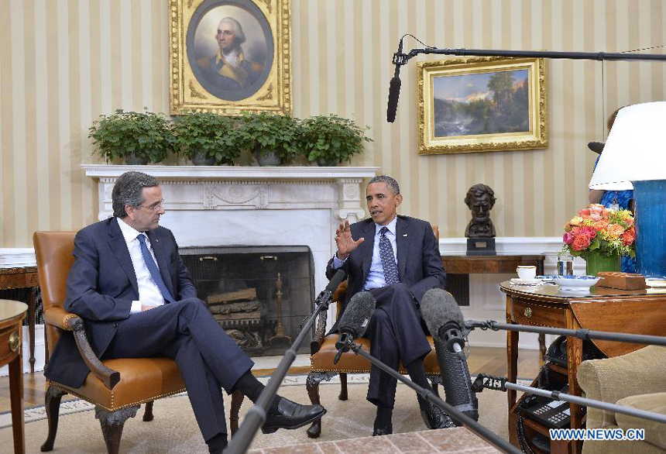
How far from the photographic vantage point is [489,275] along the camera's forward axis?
5.68 meters

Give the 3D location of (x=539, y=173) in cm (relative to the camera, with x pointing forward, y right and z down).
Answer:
(560, 192, -49)

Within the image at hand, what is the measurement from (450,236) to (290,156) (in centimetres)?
171

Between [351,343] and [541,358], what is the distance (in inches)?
165

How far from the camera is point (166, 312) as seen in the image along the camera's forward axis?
9.27ft

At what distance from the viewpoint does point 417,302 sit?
3240 mm

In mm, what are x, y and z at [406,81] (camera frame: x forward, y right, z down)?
(5758, 708, -1390)

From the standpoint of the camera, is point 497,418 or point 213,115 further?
point 213,115

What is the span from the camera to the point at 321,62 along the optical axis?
18.9ft

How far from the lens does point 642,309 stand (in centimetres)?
245

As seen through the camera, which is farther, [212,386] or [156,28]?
[156,28]

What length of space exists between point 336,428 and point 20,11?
4.43 metres

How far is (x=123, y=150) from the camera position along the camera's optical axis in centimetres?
499

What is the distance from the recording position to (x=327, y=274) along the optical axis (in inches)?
131

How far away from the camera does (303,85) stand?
225 inches

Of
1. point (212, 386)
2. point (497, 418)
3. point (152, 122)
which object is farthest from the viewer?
point (152, 122)

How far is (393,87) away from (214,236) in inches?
105

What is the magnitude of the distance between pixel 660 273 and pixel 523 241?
275 cm

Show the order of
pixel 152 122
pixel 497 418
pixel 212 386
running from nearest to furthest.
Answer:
pixel 212 386
pixel 497 418
pixel 152 122

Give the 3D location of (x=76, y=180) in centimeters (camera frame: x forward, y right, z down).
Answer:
(530, -226, -41)

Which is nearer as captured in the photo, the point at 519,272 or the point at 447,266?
the point at 519,272

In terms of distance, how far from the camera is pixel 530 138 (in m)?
5.54

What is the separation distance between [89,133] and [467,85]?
3.46 metres
